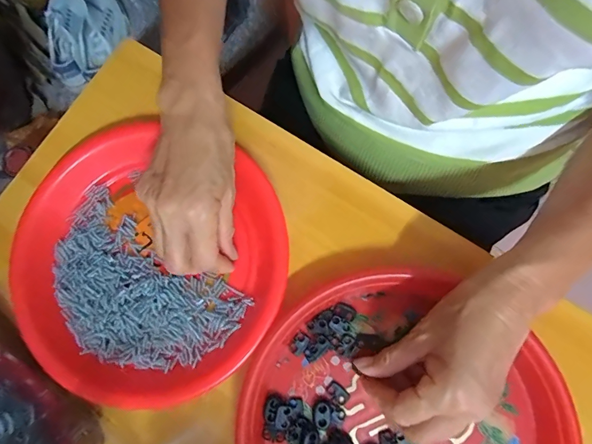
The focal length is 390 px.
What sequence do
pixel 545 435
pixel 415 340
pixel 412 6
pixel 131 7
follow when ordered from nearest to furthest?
1. pixel 412 6
2. pixel 415 340
3. pixel 545 435
4. pixel 131 7

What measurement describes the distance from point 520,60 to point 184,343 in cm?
30.2

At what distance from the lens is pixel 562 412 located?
11.58 inches

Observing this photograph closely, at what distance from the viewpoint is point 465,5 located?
0.21 metres

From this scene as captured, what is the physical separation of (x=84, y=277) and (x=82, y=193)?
7.7 cm

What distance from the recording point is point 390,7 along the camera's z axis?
0.24 metres

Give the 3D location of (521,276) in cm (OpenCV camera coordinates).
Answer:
(14.4, 3.5, 25.4)

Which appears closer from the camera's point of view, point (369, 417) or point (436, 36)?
point (436, 36)

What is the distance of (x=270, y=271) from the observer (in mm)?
319

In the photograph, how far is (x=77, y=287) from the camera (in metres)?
0.33

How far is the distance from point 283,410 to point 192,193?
0.604ft

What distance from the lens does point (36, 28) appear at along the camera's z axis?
34.70 inches

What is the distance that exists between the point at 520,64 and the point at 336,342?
228mm

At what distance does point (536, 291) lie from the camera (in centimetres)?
25.4

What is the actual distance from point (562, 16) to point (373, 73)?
0.15m

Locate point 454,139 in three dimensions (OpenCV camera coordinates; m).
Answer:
(0.132, -0.069, 0.332)

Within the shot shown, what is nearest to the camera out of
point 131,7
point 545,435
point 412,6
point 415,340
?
point 412,6

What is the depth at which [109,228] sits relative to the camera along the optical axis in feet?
1.13

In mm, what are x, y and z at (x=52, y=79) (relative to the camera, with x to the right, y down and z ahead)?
(-535, -311, 837)

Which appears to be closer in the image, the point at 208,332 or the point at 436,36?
the point at 436,36

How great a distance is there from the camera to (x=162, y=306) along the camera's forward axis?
32.2 centimetres

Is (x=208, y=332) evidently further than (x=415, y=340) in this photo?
Yes

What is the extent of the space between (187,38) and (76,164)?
15.5 cm
